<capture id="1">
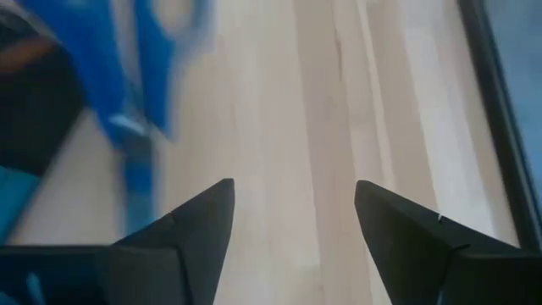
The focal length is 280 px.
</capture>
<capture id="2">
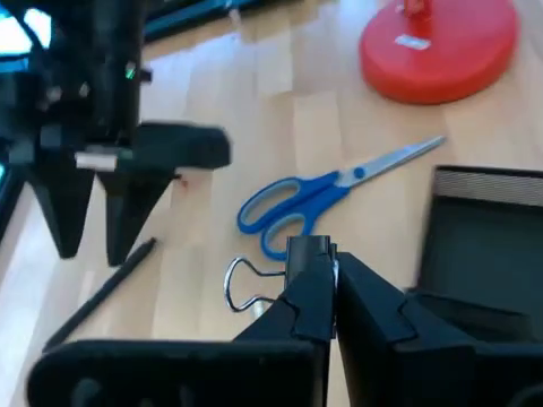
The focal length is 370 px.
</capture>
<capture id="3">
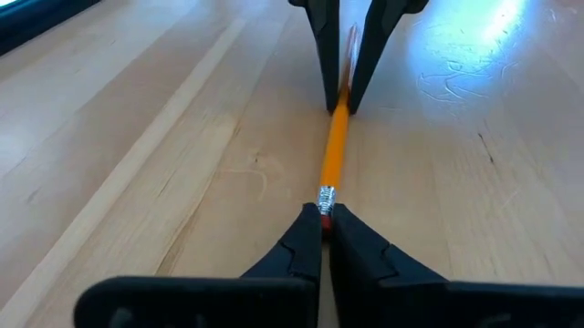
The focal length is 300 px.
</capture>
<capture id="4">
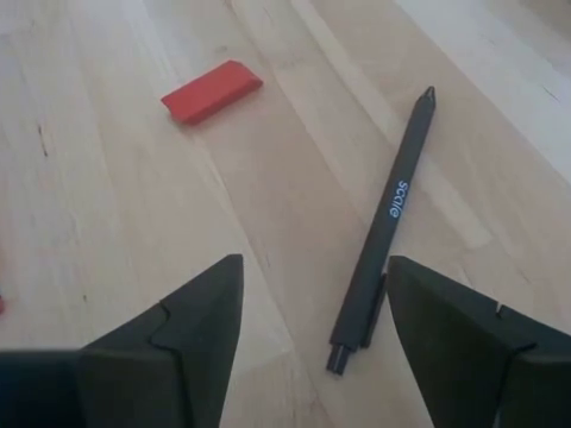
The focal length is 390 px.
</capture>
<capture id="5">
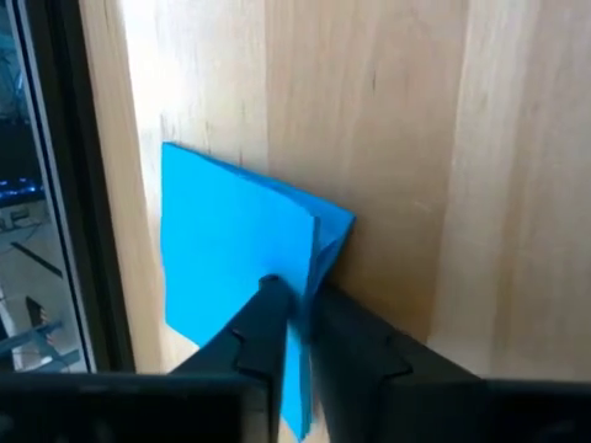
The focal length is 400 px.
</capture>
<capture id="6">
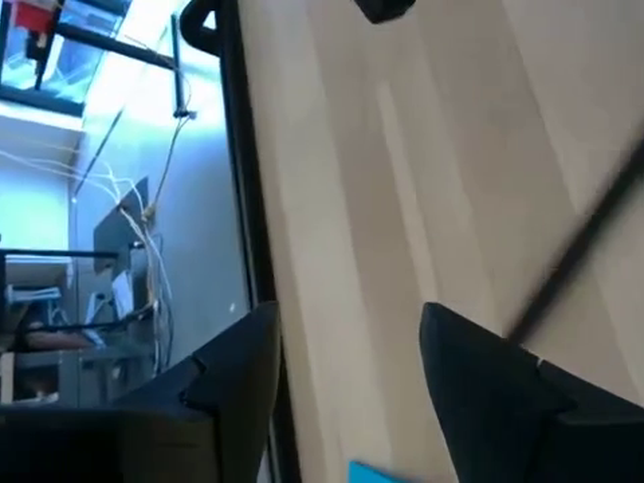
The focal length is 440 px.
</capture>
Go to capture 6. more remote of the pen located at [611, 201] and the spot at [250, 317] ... the pen located at [611, 201]
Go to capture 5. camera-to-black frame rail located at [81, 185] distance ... 6.4 inches
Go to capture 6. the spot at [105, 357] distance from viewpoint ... 106.5 inches
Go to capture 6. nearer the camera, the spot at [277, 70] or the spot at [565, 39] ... the spot at [565, 39]
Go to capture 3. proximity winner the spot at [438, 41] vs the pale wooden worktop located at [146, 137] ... the pale wooden worktop located at [146, 137]
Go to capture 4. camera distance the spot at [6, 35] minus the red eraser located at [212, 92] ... 1.3 inches
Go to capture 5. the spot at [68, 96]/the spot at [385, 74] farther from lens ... the spot at [68, 96]
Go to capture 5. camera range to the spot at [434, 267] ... 3.1 inches
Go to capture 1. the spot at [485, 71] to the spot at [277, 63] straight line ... 10.6 inches
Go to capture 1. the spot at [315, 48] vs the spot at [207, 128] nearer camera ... the spot at [207, 128]
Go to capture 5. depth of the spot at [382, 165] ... 3.1 inches
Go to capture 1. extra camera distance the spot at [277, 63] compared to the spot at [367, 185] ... 7.5 inches
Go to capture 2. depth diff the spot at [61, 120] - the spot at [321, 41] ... -8.8 inches
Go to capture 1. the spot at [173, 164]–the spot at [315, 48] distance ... 7.7 inches
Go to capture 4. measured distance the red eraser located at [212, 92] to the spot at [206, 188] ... 2.1 inches
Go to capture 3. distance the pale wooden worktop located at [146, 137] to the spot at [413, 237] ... 5.0 inches
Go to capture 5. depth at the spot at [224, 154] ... 4.1 inches
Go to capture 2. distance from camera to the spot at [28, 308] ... 15.6 inches
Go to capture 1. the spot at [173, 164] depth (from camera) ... 9.6 inches
